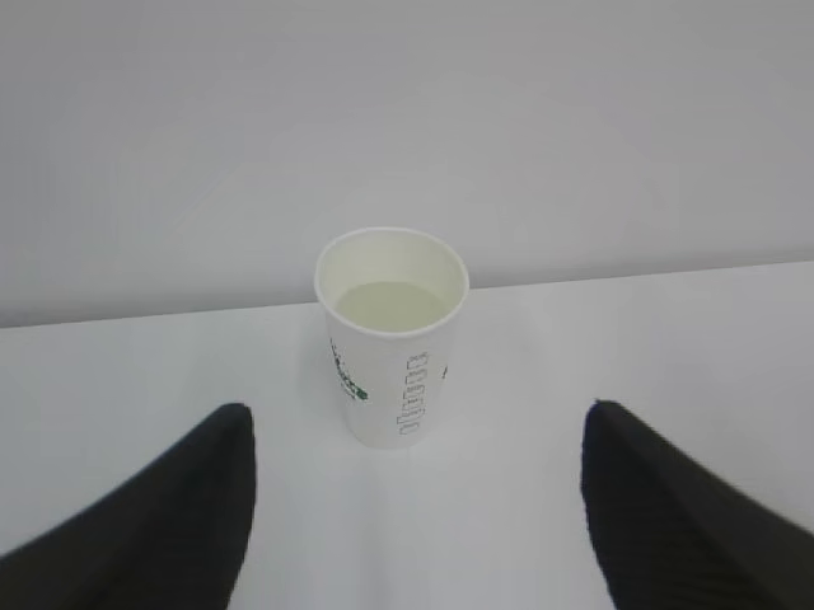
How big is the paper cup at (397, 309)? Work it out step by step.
Actual size ~ 12.9 cm
Edge pixels: (378, 228), (427, 430)
Size in pixels = sqrt((427 - 378)**2 + (430 - 228)**2) = 208 px
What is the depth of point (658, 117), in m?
0.443
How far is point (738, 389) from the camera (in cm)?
43.1
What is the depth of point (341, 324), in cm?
31.0
